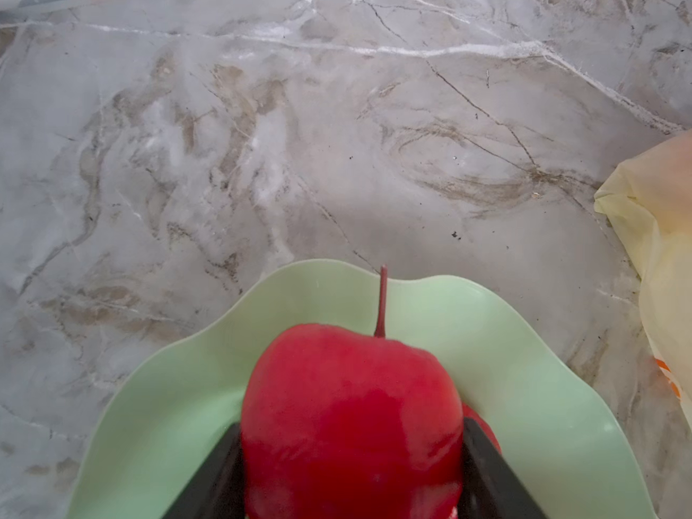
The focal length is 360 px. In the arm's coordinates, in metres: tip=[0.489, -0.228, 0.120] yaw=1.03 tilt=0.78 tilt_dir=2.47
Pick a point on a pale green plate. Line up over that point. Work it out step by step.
Pale green plate: at (175, 405)
Going straight down, the gripper lands at: (348, 438)
Error right in the picture: about -0.060 m
Error up in the picture: about 0.003 m
Picture right, in the arm's axes = (cos(yaw), sin(yaw)) = (cos(1.03), sin(1.03)) = (0.515, 0.857)
Picture up, in the arm's axes = (-sin(yaw), cos(yaw)) = (-0.857, 0.515)
Move = error right * picture right + error up * picture up = -0.060 * (0.515, 0.857) + 0.003 * (-0.857, 0.515) = (-0.033, -0.050) m
Target = tip + move = (0.489, -0.228) + (-0.033, -0.050) = (0.456, -0.278) m
Distance to move = sqrt((-0.033)^2 + (-0.050)^2) = 0.060 m
Already lined up (within 0.02 m)? 0.060 >= 0.02, so no
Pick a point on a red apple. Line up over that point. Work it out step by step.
Red apple: at (351, 410)
Going straight down, the gripper lands at: (348, 438)
Error right in the picture: about -0.003 m
Error up in the picture: about 0.010 m
Picture right, in the arm's axes = (cos(yaw), sin(yaw)) = (cos(1.03), sin(1.03)) = (0.515, 0.857)
Picture up, in the arm's axes = (-sin(yaw), cos(yaw)) = (-0.857, 0.515)
Move = error right * picture right + error up * picture up = -0.003 * (0.515, 0.857) + 0.010 * (-0.857, 0.515) = (-0.010, 0.003) m
Target = tip + move = (0.489, -0.228) + (-0.010, 0.003) = (0.479, -0.225) m
Distance to move = sqrt((-0.010)^2 + 0.003^2) = 0.010 m
Already lined up (within 0.02 m)? 0.010 < 0.02, so yes
